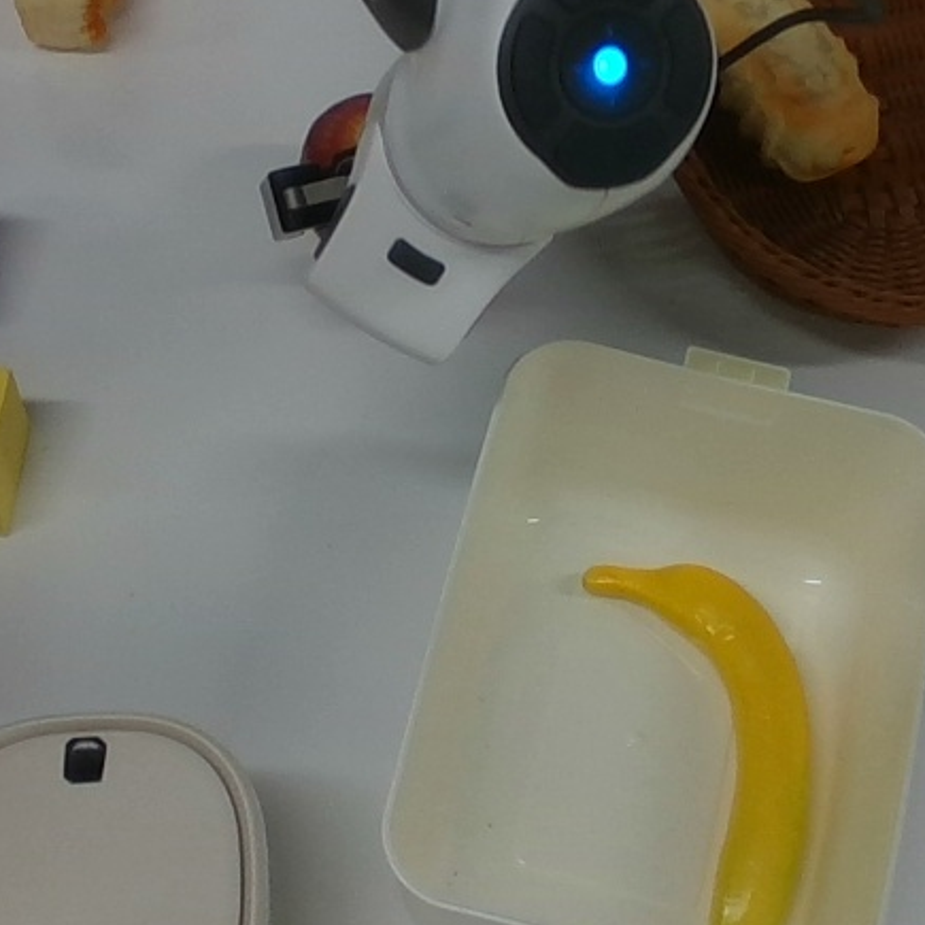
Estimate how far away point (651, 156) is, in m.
0.579
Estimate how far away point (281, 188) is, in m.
0.802
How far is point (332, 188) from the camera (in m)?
0.804
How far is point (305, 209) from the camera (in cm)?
80.4
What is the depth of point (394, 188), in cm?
69.6
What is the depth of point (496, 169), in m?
0.588
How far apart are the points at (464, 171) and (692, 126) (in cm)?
7.5
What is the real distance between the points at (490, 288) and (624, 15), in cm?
16.4
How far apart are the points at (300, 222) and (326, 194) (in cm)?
1.6
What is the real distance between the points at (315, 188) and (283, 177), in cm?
1.4
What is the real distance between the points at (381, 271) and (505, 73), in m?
0.154
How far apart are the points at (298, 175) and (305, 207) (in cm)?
1.4
